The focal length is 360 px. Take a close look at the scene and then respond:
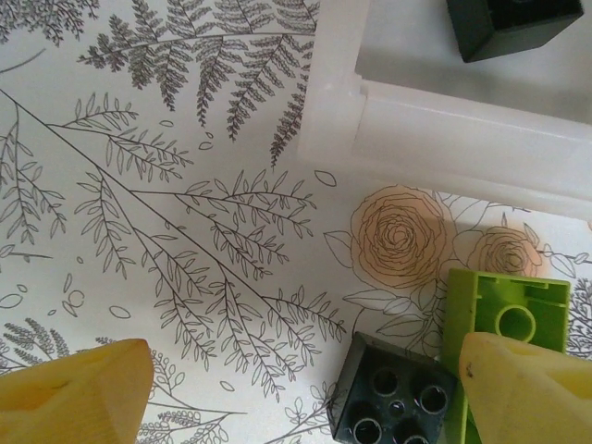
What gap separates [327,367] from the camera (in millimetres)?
132

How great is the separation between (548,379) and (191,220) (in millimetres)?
113

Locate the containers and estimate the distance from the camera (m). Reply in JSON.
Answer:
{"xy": [444, 129], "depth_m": 0.095}

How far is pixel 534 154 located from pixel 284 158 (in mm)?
80

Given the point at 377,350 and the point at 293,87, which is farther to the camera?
the point at 293,87

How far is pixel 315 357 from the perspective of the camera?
5.21 inches

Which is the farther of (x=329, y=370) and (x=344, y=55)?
(x=329, y=370)

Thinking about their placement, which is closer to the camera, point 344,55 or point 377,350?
point 344,55

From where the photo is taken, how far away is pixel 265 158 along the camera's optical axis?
136mm

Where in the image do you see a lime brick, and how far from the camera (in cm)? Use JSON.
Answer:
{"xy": [504, 319], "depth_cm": 12.1}

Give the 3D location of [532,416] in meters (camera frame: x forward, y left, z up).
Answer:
(0.066, -0.043, -0.036)

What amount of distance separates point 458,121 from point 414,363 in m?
0.07

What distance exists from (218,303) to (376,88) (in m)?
0.09

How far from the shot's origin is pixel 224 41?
13.8cm

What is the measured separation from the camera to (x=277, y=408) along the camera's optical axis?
0.13 metres

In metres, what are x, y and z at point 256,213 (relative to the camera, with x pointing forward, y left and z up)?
(0.134, 0.016, 0.003)

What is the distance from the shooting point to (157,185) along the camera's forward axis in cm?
13.4

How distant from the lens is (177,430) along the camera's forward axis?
0.424ft

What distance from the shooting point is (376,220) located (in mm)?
136

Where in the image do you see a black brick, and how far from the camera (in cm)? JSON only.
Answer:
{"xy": [393, 400], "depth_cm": 11.3}
